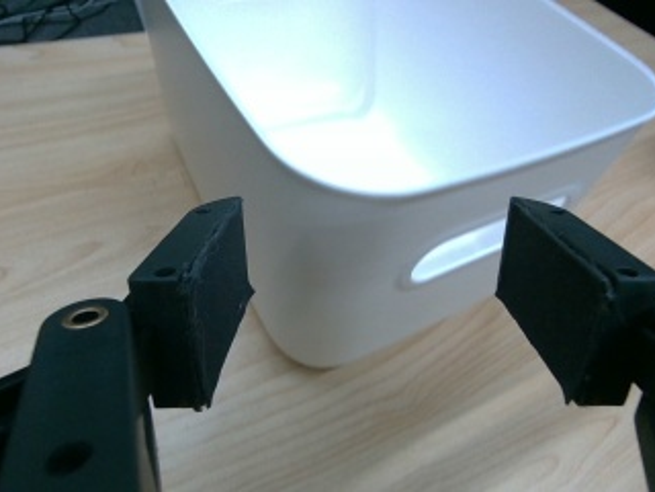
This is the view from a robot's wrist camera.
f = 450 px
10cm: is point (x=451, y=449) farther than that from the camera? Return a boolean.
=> true
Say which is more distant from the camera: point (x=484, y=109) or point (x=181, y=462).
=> point (x=484, y=109)
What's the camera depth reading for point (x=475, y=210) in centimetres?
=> 16.5
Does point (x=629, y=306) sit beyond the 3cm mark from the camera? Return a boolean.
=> true
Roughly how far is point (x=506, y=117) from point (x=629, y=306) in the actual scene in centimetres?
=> 22.7
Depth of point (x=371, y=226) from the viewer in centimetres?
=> 14.7
